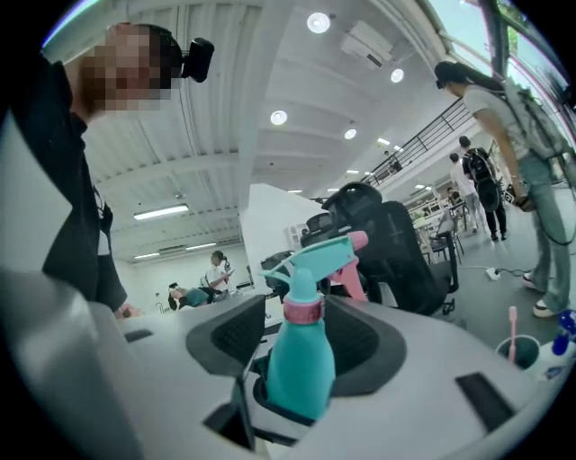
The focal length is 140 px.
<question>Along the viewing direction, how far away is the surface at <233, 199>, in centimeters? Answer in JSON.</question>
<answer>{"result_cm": 315.7}</answer>
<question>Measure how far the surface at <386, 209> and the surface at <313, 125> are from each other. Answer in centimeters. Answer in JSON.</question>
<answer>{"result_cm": 506.7}</answer>
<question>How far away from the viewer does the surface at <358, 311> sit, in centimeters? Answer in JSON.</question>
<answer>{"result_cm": 7.1}</answer>
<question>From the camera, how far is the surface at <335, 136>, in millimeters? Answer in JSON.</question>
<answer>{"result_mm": 4659}</answer>
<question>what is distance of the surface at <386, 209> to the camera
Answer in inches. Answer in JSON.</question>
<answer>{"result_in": 18.2}</answer>
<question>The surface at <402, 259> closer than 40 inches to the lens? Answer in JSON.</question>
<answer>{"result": true}</answer>
